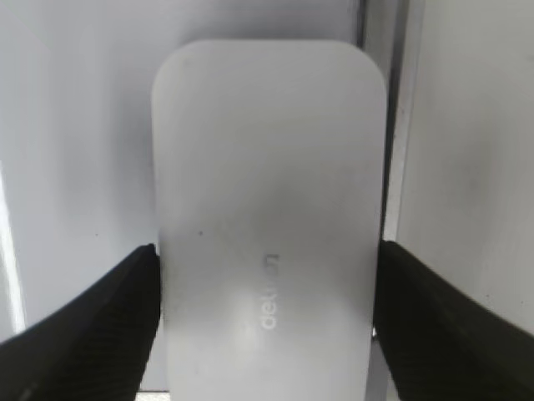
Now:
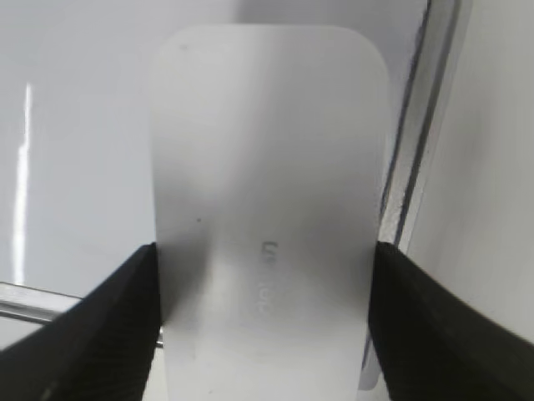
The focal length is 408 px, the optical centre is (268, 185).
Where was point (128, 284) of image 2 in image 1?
on the gripper
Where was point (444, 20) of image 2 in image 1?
out of view
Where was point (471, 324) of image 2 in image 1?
on the gripper
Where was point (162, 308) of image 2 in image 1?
on the gripper
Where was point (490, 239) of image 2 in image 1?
[511, 206]
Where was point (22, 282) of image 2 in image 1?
out of view
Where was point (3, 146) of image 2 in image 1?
out of view
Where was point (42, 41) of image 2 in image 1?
out of view
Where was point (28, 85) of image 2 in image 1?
out of view
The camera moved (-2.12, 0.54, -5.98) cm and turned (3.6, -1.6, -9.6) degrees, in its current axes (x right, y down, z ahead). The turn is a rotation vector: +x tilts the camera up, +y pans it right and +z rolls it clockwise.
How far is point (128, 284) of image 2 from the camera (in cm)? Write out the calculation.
In image 1: it moves with the camera, so can't triangulate
Depth by eye ≈ 9.3 cm
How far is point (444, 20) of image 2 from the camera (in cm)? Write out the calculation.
In image 1: out of view, so can't triangulate
Depth by eye ≈ 18.7 cm
